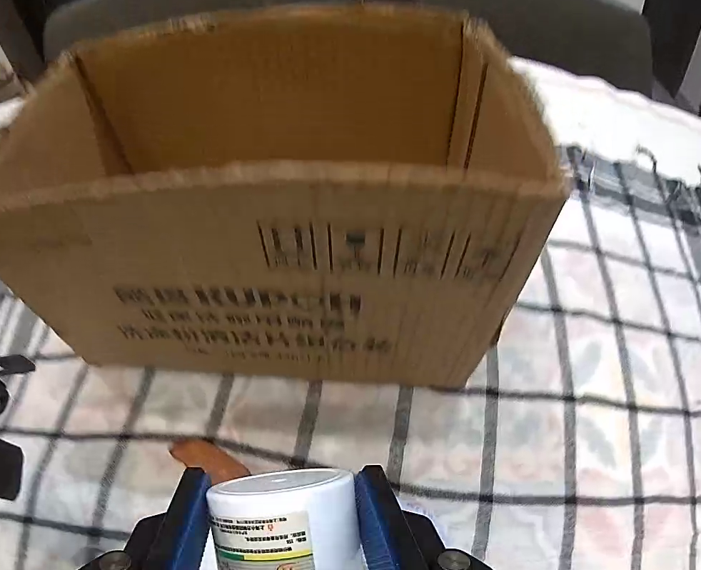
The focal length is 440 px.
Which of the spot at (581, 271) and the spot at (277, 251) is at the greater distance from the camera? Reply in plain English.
I think the spot at (581, 271).
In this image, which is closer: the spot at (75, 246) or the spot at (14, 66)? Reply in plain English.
The nearer one is the spot at (75, 246).
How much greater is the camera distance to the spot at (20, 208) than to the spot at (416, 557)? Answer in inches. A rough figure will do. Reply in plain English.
Approximately 2 inches.
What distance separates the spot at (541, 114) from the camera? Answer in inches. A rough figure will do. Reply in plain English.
The depth is 6 inches.
